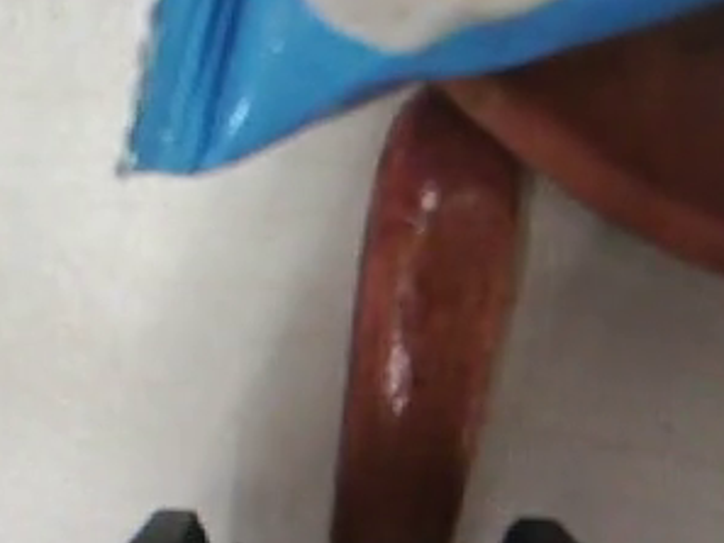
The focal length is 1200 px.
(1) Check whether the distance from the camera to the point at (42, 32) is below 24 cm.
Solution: yes
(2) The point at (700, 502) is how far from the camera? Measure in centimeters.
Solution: about 13.1 cm
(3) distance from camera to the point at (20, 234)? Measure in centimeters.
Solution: about 13.1 cm
